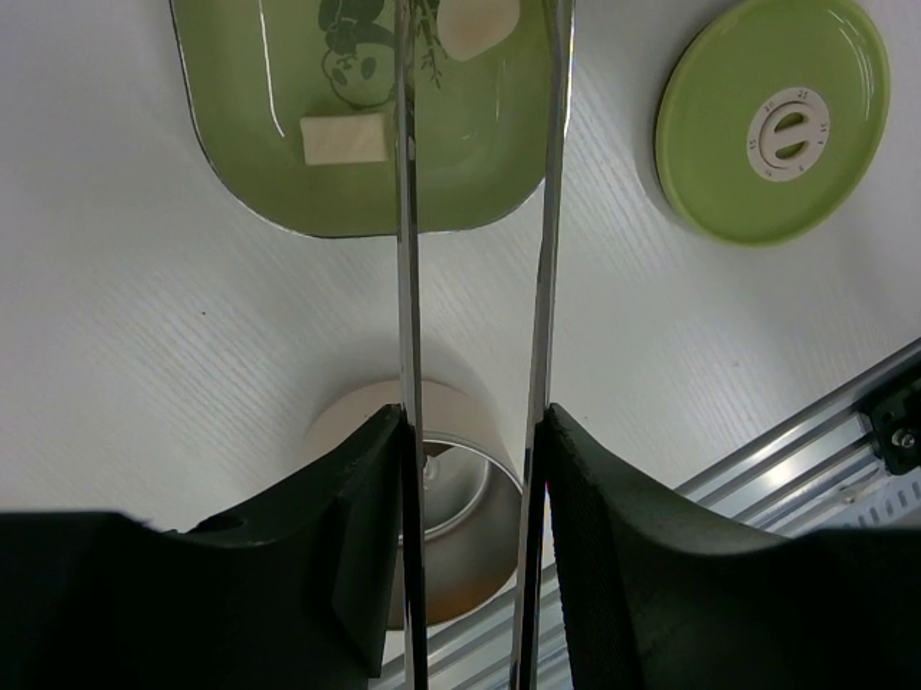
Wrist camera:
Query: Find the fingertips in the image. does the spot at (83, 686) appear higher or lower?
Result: The spot at (83, 686) is lower in the image.
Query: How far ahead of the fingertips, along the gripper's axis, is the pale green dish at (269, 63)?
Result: Approx. 15.0 centimeters.
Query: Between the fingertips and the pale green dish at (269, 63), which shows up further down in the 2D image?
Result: In the 2D image, the fingertips appear further down.
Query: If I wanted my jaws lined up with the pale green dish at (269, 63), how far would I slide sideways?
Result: Probably 8.3 centimeters left.
